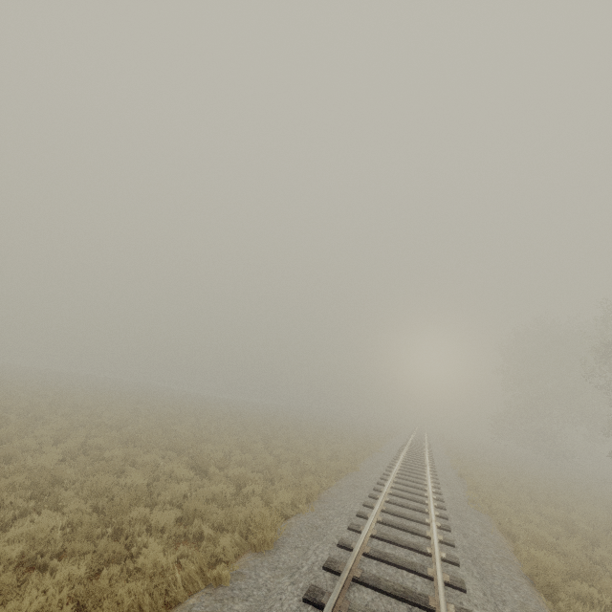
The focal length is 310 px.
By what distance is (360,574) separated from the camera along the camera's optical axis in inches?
219

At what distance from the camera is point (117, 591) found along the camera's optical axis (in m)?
4.48

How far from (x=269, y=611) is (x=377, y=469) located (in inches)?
488

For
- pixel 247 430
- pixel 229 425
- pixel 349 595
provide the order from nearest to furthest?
pixel 349 595
pixel 247 430
pixel 229 425

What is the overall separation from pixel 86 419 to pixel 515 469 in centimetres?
3133

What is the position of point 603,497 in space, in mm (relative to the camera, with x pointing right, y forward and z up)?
(19438, 19969, -12512)

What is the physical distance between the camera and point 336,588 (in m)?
4.74

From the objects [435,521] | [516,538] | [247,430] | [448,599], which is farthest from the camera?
[247,430]

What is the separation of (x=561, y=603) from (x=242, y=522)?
23.7ft

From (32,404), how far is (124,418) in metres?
4.89

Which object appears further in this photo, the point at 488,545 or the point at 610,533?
the point at 610,533

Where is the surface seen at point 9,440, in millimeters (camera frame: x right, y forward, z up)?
(-10431, 10750, -4720)

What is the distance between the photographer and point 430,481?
14289 mm

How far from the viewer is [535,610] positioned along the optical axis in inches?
230

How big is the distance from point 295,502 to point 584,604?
7032 millimetres

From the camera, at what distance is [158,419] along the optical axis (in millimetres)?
20500

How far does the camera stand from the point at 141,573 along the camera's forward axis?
17.4 feet

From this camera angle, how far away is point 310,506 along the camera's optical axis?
9297mm

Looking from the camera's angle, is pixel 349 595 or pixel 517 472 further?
pixel 517 472

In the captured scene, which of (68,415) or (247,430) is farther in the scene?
(247,430)

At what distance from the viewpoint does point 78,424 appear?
15.3 meters
